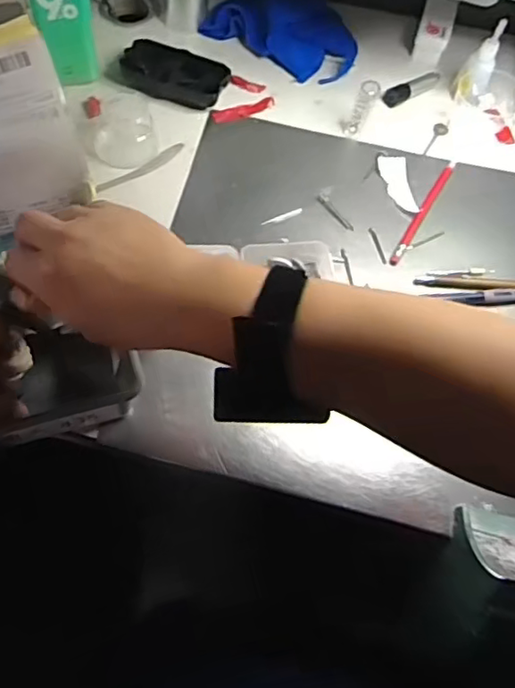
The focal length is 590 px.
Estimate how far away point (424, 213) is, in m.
0.546
